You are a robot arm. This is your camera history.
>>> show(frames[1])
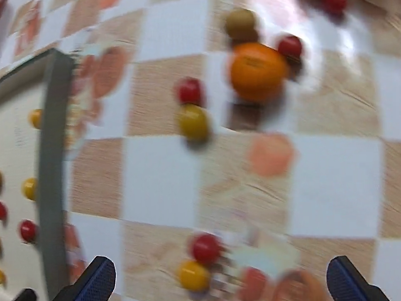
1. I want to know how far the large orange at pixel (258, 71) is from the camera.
13.8 cm
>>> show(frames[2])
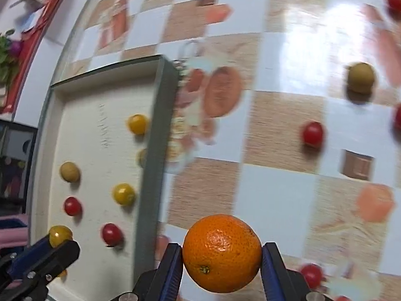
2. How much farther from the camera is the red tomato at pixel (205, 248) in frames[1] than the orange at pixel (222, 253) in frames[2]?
5.2 cm
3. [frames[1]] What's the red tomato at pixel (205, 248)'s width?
2.1 cm
